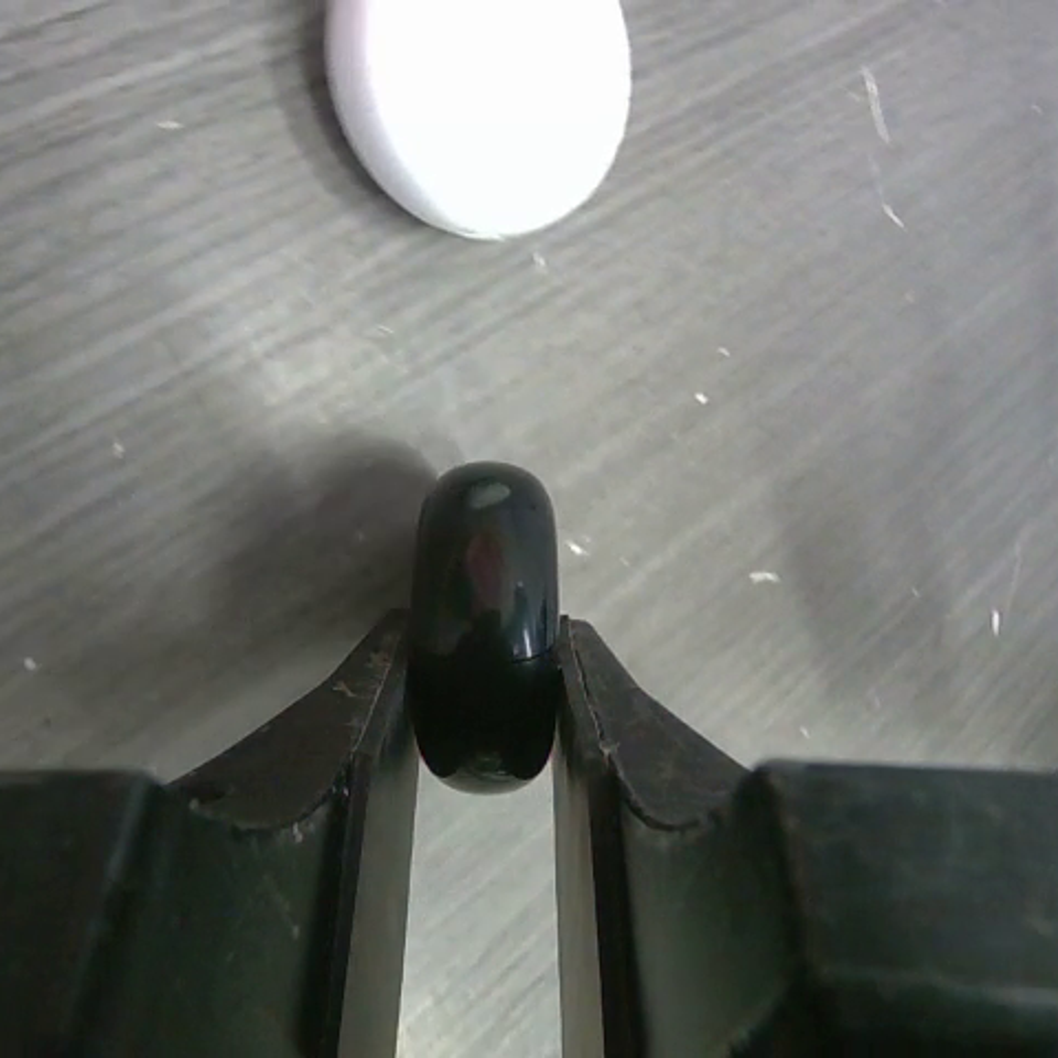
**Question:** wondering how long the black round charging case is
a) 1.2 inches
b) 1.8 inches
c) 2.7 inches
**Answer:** b

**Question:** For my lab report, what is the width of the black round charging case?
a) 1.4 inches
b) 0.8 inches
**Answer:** b

